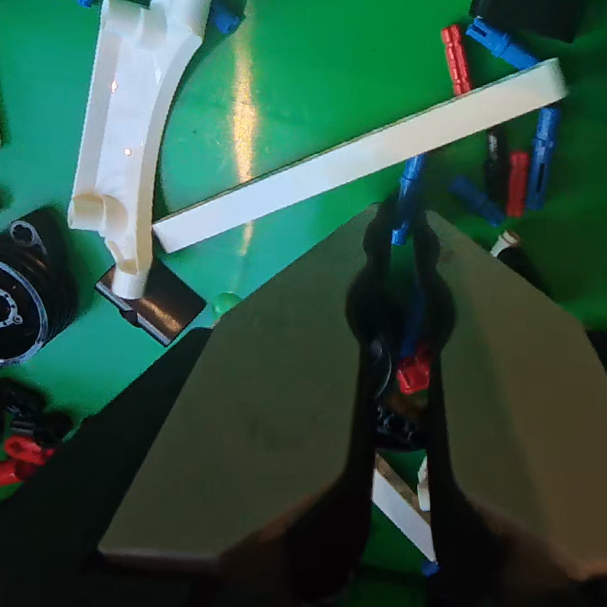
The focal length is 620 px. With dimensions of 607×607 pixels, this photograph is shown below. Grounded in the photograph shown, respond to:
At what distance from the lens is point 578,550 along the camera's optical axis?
0.06 m

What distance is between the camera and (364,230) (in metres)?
0.12

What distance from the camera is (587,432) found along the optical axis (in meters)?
0.07

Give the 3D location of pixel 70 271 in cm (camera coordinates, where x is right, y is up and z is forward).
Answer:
(-6.0, 0.9, 17.8)

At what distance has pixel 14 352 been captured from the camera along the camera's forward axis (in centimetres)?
17.5

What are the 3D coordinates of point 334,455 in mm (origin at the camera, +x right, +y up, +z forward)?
(4, -18, 77)

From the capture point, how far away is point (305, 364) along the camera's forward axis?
0.09m

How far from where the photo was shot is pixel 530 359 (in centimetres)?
8.6

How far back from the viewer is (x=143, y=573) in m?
0.07

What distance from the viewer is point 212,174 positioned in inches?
6.21

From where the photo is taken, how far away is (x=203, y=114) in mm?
151

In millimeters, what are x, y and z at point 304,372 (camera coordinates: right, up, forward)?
(1, -10, 89)
